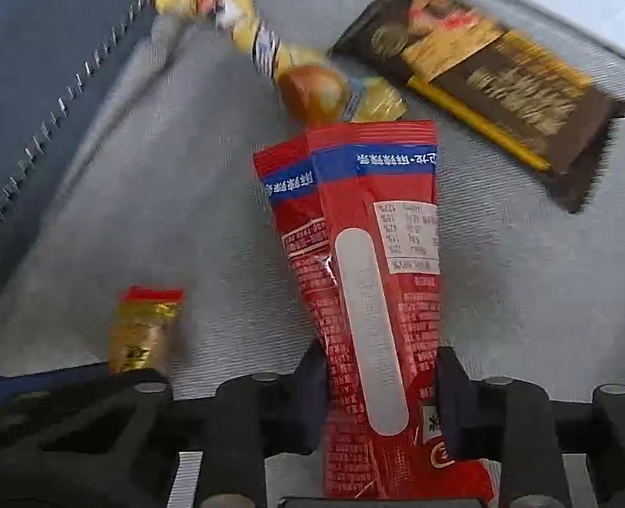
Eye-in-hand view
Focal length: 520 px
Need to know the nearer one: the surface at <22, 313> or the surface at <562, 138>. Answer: surface at <562, 138>
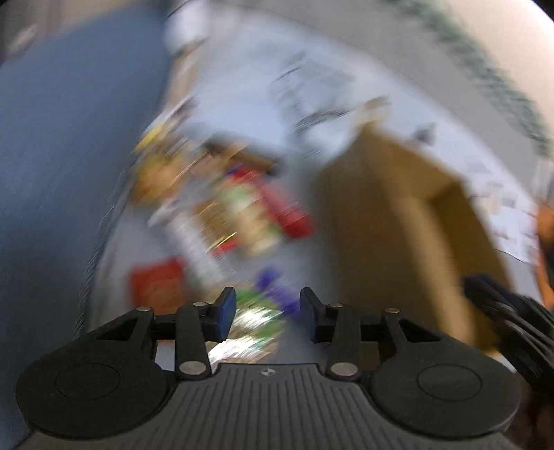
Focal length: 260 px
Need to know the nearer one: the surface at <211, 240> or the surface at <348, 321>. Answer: surface at <348, 321>
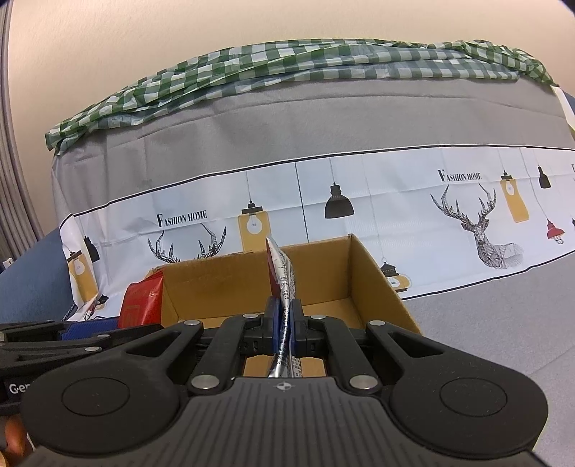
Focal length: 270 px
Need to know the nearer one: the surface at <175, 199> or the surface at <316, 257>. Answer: surface at <316, 257>
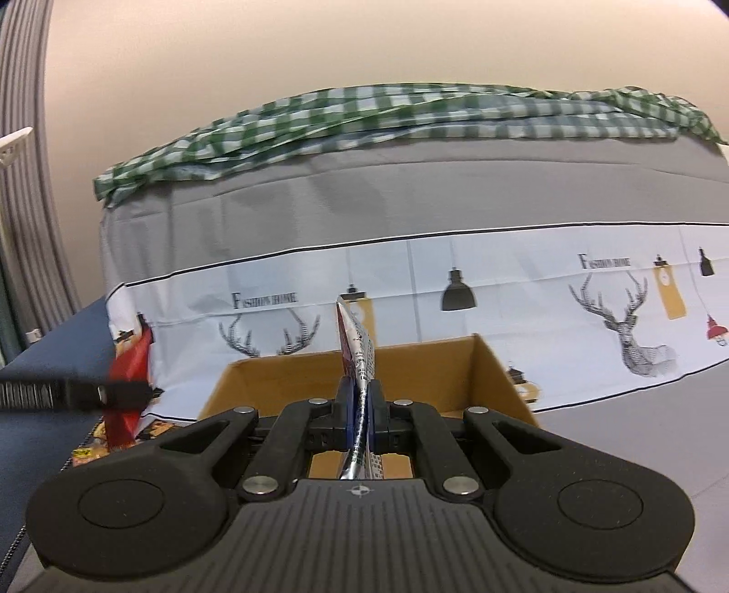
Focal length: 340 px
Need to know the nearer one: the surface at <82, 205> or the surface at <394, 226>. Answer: surface at <394, 226>
